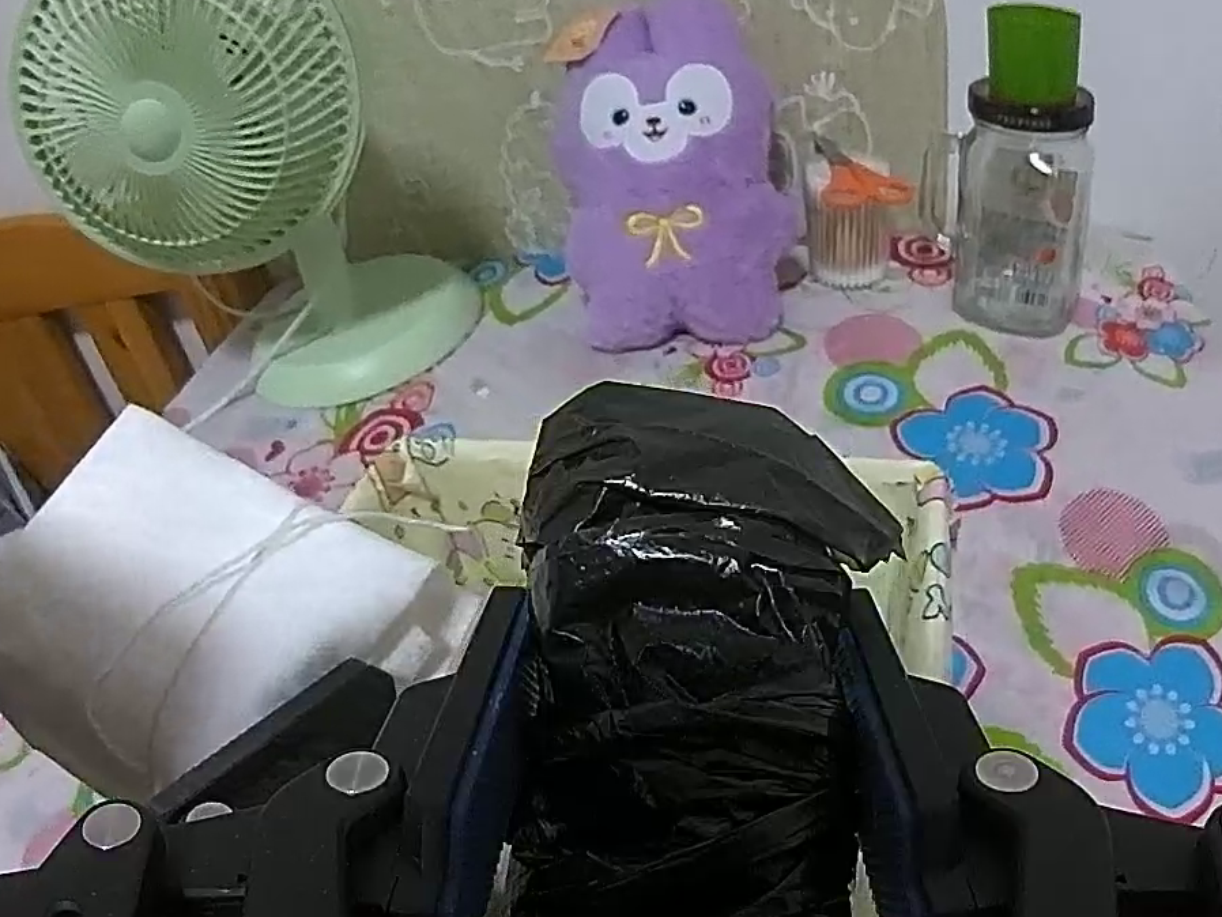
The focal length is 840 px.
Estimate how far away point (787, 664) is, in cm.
9.0
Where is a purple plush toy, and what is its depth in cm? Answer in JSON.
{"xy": [666, 116], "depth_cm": 46.0}
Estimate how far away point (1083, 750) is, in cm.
25.5
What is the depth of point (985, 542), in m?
0.343
